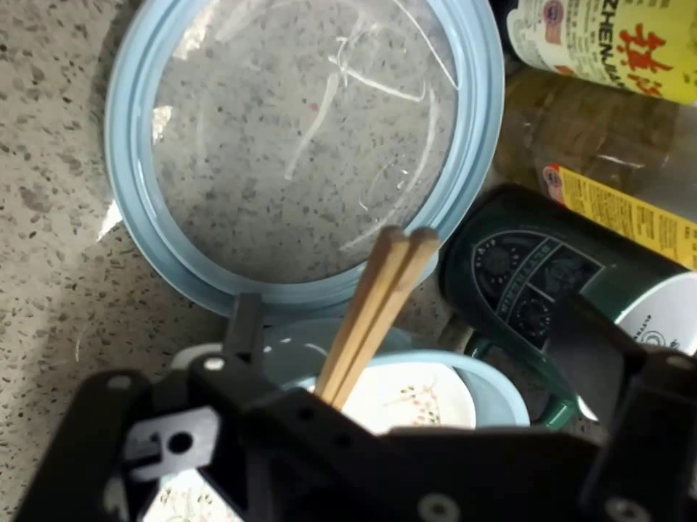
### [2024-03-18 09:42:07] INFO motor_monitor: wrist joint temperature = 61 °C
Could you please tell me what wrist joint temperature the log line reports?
The log line reports a wrist joint temperature of 61 °C.

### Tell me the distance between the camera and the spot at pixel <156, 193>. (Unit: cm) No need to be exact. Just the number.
22

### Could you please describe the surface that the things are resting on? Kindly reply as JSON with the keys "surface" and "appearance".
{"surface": "countertop", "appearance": "grey with dark speckles"}

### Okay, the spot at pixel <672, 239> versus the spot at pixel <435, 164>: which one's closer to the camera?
spot at pixel <672, 239>

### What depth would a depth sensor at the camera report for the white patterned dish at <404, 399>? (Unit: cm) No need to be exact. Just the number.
30

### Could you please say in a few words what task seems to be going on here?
Handling kitchenware with a gripper

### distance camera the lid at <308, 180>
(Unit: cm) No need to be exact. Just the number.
26

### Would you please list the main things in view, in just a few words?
Clear lid, wooden sticks, mug, bottles, patterned dishes

